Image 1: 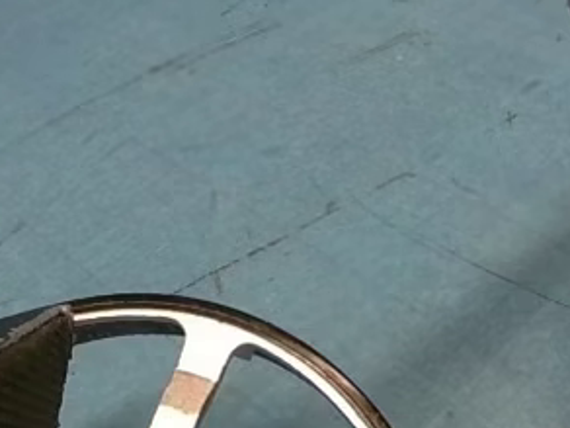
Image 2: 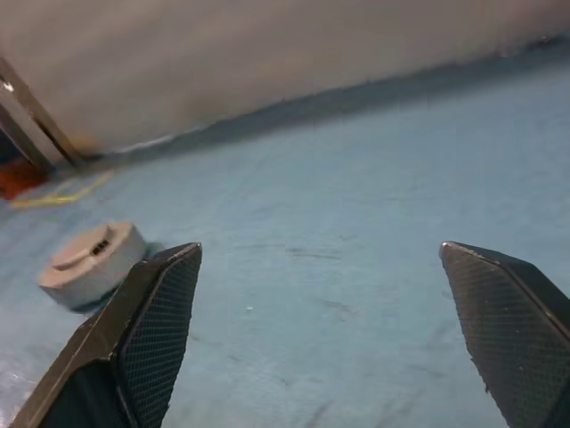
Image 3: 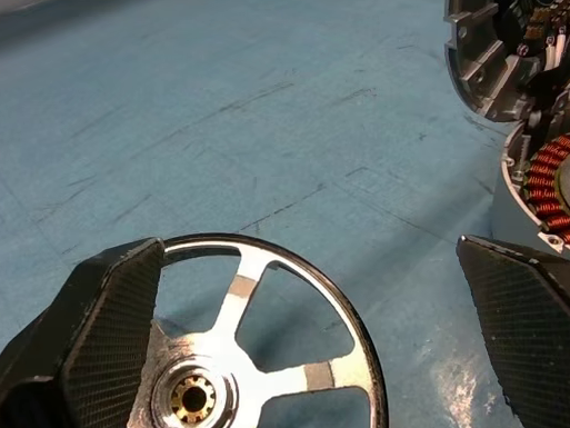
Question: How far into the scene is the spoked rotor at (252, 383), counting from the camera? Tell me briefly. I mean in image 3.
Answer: Depth: 9.8 centimetres.

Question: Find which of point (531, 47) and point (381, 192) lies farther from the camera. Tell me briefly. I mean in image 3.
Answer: That's point (381, 192).

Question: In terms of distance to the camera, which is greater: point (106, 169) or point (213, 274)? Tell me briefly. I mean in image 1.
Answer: Point (106, 169), by depth.

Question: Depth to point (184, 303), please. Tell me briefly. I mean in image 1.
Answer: Approximately 11.1 centimetres.

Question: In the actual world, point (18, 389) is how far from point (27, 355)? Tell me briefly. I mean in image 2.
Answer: I get 3.8 centimetres.

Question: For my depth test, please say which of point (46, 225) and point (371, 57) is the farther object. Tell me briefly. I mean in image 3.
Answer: Point (371, 57), it's more distant.

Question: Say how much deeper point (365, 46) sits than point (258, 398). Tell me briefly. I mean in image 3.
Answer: Roughly 18.6 centimetres.

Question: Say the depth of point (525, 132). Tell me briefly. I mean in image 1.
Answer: 19.7 centimetres or so.

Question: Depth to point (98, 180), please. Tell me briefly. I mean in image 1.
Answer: 20.4 centimetres, roughly.

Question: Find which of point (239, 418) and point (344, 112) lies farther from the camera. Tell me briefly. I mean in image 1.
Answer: Point (344, 112) is further away.

